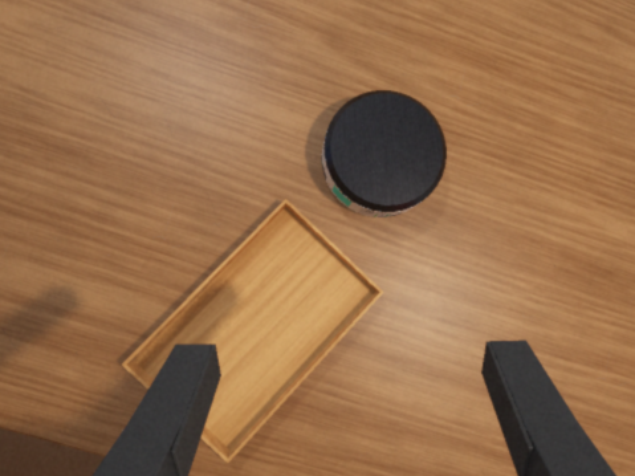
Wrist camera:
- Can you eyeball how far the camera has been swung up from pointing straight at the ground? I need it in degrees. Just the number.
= 6
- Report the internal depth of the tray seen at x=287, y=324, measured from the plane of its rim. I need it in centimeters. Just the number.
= 1.5
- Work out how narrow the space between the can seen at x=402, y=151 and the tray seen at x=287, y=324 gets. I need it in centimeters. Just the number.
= 2.7
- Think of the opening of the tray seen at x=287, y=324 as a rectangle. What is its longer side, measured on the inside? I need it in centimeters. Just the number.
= 14.7
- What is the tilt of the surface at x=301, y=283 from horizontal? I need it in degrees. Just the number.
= 0
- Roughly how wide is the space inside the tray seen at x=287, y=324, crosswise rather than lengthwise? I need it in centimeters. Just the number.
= 8.9
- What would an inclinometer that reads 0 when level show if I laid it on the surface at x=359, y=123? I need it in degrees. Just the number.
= 0
